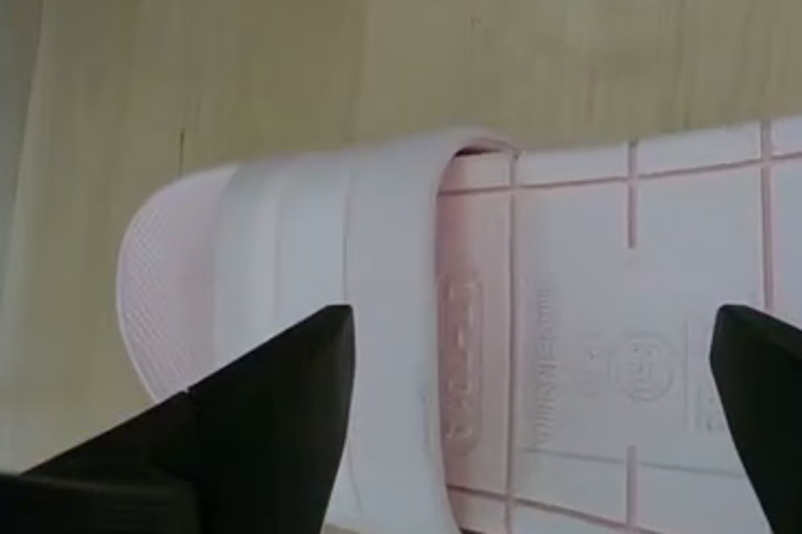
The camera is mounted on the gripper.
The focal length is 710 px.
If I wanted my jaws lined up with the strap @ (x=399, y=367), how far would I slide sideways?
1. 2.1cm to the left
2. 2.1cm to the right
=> 1.
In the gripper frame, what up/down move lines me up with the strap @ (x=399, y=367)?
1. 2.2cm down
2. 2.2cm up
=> 1.
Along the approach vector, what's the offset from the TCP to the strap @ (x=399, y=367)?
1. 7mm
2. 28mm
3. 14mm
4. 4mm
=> 2.
